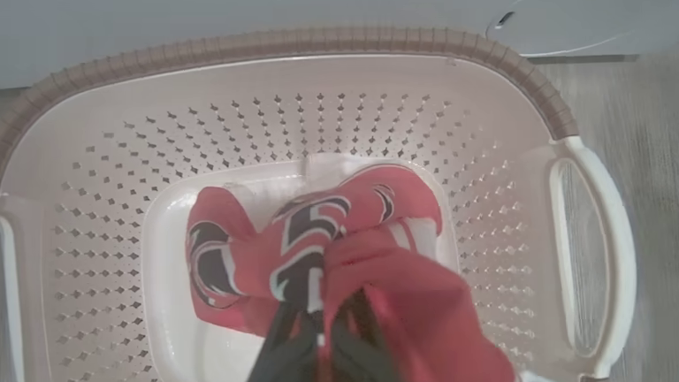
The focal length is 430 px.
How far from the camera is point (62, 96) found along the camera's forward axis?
0.232m

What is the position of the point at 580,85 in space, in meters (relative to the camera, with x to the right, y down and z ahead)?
(0.210, -0.091, 0.392)

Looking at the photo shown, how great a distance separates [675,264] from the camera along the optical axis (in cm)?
36.5

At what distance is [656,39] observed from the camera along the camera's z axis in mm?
353

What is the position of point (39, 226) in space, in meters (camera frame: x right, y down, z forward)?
(-0.182, 0.021, 0.260)

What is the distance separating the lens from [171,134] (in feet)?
0.989

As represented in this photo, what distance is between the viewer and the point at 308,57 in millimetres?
240

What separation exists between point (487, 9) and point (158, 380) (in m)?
0.356

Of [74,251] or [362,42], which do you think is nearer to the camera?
[362,42]

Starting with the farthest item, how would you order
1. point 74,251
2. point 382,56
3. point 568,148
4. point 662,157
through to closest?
point 662,157
point 74,251
point 382,56
point 568,148

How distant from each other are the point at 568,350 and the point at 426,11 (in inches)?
8.49

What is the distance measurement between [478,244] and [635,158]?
20.4cm

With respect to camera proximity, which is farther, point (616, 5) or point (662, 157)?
point (662, 157)

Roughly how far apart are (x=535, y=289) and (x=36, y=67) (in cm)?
36.4

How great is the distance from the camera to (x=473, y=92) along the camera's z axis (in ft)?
0.784

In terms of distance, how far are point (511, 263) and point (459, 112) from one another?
3.58 inches

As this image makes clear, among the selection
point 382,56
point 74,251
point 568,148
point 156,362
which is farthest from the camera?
point 156,362

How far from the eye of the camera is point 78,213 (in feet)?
0.972

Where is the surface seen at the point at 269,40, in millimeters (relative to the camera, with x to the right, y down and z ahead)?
(-35, -74, 228)

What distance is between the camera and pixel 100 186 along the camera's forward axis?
0.307 m

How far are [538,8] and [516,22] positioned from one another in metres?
0.019

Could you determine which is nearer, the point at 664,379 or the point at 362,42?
the point at 362,42

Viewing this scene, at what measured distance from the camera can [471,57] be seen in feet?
0.739
